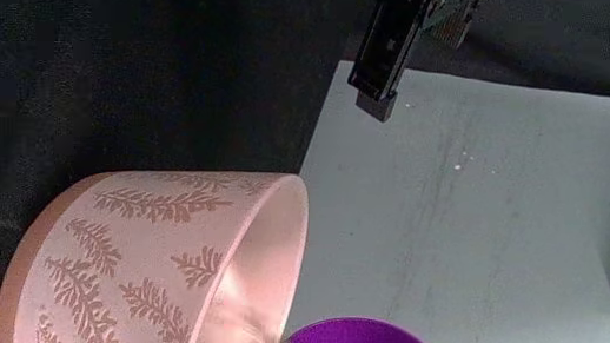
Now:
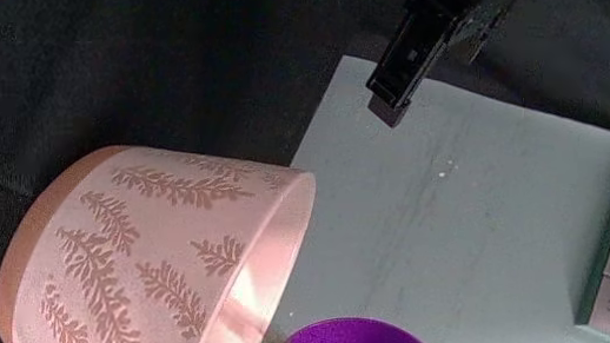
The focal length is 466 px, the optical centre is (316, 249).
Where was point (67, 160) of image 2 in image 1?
[53, 192]
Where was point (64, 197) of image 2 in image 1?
[50, 228]
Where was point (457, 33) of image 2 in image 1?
[429, 15]
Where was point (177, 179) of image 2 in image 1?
[156, 197]
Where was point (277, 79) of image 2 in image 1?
[269, 91]
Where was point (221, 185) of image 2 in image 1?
[200, 197]
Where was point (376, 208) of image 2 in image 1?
[393, 208]
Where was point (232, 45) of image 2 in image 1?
[214, 62]
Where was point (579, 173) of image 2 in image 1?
[601, 148]
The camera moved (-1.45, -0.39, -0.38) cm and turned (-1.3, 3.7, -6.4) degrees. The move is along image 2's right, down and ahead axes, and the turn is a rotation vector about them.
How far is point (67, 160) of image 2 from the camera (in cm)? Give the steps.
In image 1: (53, 192)
Lens distortion: small
Without the rotation = (53, 192) rotated by (1.3, -3.7, 6.4) degrees = (20, 147)
Disparity in x = 20 - 67 = -47 px
Pixels from centre = 20 - 316 = -296 px
Depth = (focal length × move right - pixels from centre × move ahead) / disparity = (466 × (-1.45) - (-296) × (-0.38)) / (-47) = (-675.7 - 112.48) / (-47) = -788.18 / (-47) = 16.8 cm
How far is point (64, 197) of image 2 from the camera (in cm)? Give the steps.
In image 1: (50, 228)
Lens distortion: small
Without the rotation = (50, 228) rotated by (1.3, -3.7, 6.4) degrees = (13, 184)
Disparity in x = 13 - 64 = -51 px
Pixels from centre = 13 - 316 = -303 px
Depth = (focal length × move right - pixels from centre × move ahead) / disparity = (466 × (-1.45) - (-303) × (-0.38)) / (-51) = (-675.7 - 115.14) / (-51) = -790.84 / (-51) = 15.5 cm
